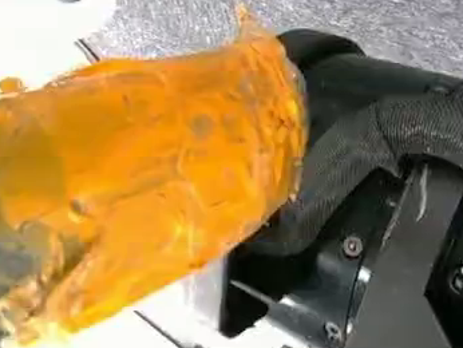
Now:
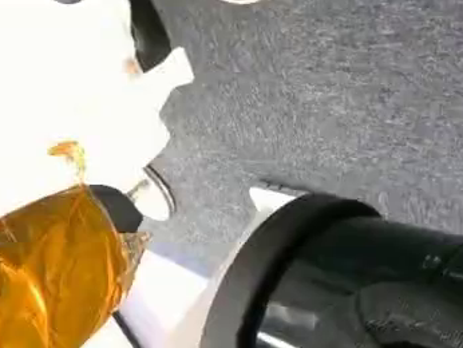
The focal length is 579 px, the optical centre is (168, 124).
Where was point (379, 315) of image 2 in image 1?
[399, 126]
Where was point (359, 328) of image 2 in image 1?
[376, 136]
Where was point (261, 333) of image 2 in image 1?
hidden
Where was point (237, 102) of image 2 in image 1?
out of view
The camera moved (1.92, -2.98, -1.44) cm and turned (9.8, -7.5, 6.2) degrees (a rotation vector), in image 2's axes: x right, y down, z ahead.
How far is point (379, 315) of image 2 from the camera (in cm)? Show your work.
Same point in image 1: (399, 126)
Lens distortion: small
Corrected for the turn = (399, 126) rotated by (-9.8, 7.5, -6.2) degrees = (500, 198)
Disparity in x = 500 - 379 = 121 px
Pixels from centre = 500 - 168 = 332 px
Depth = (focal length · move right - pixels from centre · move ahead) / disparity = (579 · 1.92 - 332 · (-1.44)) / 121 = (1111.68 - (-478.08)) / 121 = 1589.76 / 121 = 13.1 cm
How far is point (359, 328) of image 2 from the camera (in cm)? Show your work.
Same point in image 1: (376, 136)
Lens distortion: small
Corrected for the turn = (376, 136) rotated by (-9.8, 7.5, -6.2) degrees = (476, 211)
Disparity in x = 476 - 359 = 117 px
Pixels from centre = 476 - 168 = 308 px
Depth = (focal length · move right - pixels from centre · move ahead) / disparity = (579 · 1.92 - 308 · (-1.44)) / 117 = (1111.68 - (-443.52)) / 117 = 1555.2 / 117 = 13.3 cm
